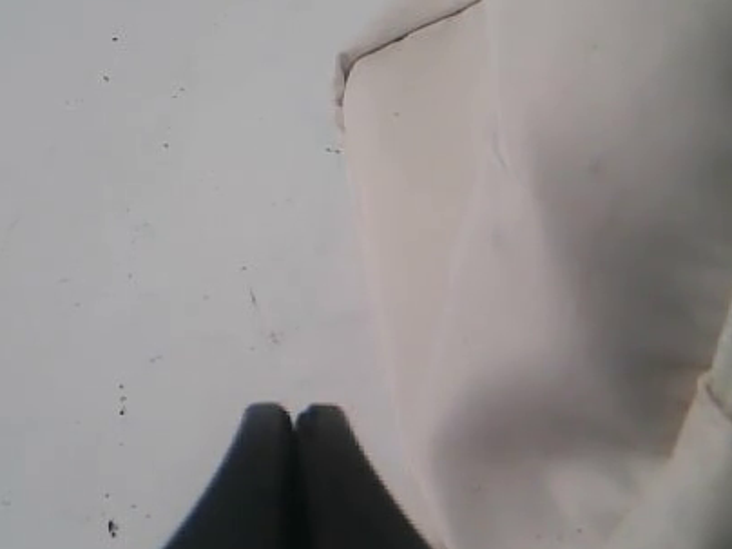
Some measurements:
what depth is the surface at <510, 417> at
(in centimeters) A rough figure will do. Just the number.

15

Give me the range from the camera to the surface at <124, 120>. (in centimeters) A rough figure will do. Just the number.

30

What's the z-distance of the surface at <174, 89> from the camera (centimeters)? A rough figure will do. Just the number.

31

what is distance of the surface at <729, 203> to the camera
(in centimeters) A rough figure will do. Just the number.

11

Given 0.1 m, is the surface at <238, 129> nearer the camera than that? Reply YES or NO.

NO

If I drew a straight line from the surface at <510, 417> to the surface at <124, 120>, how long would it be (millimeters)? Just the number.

195

